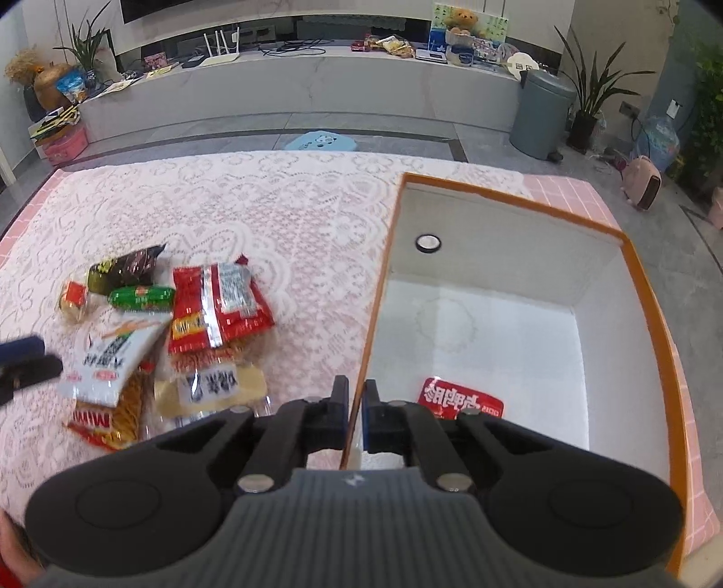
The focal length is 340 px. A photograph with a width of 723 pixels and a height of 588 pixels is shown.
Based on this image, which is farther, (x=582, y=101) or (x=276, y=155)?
(x=582, y=101)

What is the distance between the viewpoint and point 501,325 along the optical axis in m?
0.29

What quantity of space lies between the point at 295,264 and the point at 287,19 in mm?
1711

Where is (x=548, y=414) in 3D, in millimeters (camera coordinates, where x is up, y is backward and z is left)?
(-92, -245, -161)

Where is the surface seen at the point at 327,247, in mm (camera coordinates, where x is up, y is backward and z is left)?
(60, -349, 33)

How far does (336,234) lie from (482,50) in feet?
5.03

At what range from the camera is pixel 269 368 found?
26.7 centimetres

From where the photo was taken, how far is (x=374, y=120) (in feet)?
4.68

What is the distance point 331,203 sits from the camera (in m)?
0.39

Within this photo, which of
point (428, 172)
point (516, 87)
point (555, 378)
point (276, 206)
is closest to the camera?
point (555, 378)

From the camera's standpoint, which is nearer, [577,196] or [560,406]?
[560,406]

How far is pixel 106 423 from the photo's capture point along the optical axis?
0.657 feet

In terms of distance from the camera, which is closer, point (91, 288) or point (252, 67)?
point (91, 288)

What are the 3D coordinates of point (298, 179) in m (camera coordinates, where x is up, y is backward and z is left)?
(0.166, -0.422, 0.080)

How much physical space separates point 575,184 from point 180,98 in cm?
179.5

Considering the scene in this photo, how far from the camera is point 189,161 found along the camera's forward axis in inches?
18.18

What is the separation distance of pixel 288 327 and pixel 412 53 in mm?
1561

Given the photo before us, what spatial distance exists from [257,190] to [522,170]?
1.24 metres

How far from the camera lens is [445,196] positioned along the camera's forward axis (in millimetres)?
209

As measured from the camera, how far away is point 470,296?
0.31m

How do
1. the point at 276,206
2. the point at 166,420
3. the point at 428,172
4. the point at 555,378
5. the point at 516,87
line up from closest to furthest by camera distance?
the point at 166,420
the point at 555,378
the point at 276,206
the point at 428,172
the point at 516,87

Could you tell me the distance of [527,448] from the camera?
0.227ft

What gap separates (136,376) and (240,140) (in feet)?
4.57
